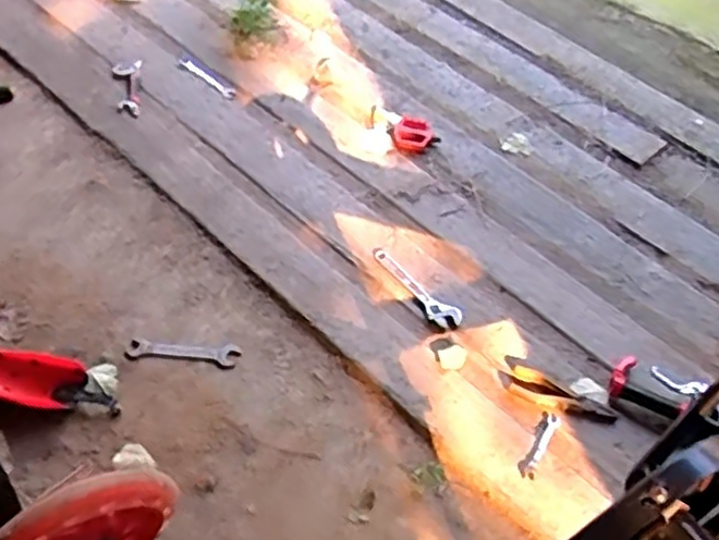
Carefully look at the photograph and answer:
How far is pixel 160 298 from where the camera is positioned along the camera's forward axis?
4.130 ft

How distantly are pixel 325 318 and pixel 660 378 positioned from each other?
1.767 ft

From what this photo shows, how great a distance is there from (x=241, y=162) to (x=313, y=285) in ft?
1.114

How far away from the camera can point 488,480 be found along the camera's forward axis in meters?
1.065

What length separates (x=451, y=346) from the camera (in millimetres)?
1194

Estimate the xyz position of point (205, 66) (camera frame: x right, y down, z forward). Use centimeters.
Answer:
(-33.4, -44.0, 159.0)

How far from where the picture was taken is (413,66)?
1633mm

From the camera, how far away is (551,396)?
1.137 meters

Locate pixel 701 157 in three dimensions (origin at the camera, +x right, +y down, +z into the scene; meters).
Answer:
(0.686, -0.227, 1.476)

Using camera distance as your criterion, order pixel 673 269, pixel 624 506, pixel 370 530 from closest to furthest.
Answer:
pixel 624 506 → pixel 370 530 → pixel 673 269

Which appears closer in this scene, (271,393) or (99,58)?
(271,393)

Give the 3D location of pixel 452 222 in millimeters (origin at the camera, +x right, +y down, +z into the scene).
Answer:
(173, -88, 1368)

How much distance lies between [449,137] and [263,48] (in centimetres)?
47.7

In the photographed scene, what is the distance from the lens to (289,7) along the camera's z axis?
69.68 inches

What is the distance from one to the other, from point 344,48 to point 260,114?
0.309 meters

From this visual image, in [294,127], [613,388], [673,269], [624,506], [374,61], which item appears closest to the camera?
[624,506]

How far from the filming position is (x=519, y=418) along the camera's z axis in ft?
3.683

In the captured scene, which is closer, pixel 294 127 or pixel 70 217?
pixel 70 217

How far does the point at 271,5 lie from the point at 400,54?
0.331 meters

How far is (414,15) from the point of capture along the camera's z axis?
5.894ft

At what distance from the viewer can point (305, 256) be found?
51.40 inches

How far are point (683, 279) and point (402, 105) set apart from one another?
2.149 feet

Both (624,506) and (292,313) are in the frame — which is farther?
(292,313)
